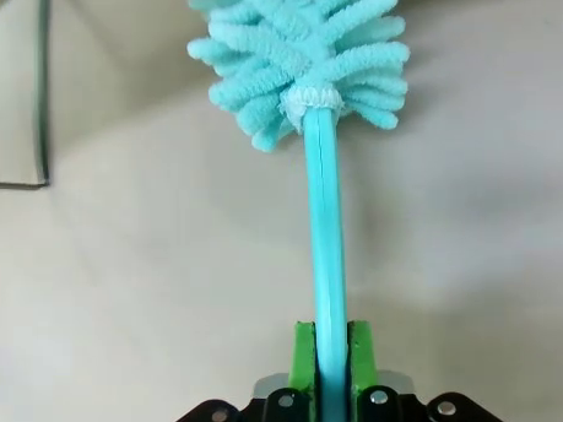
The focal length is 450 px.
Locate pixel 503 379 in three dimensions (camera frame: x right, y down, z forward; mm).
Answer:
(97, 73, 169)

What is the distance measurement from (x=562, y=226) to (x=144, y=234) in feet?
0.763

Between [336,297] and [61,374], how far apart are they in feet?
1.015

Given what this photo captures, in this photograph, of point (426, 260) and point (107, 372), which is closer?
point (426, 260)

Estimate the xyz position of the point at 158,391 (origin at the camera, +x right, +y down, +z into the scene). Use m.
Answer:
(-0.082, 0.119, 0.272)

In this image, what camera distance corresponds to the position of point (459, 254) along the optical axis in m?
0.180

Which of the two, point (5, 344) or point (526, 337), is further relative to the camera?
point (5, 344)

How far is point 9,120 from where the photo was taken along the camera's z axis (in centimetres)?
36.7

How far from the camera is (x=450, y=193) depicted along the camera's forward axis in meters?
0.182

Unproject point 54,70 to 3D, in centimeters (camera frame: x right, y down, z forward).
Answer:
(-19.1, -11.9, 33.2)

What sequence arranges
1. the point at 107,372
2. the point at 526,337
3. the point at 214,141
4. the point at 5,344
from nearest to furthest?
the point at 526,337, the point at 214,141, the point at 107,372, the point at 5,344

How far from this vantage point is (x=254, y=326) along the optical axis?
9.18 inches

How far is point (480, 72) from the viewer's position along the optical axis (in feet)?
0.571

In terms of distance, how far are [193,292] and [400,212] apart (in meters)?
0.129

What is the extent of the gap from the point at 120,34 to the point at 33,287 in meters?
0.225

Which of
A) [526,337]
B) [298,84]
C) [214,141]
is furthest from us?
[214,141]

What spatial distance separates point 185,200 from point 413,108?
0.452 feet

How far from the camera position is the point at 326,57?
0.137m

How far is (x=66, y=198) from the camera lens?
0.317 metres

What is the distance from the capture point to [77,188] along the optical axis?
1.016 feet

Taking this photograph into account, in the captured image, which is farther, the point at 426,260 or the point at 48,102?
the point at 48,102

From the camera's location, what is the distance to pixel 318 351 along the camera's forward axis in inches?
4.91

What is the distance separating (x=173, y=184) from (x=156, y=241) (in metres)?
0.037
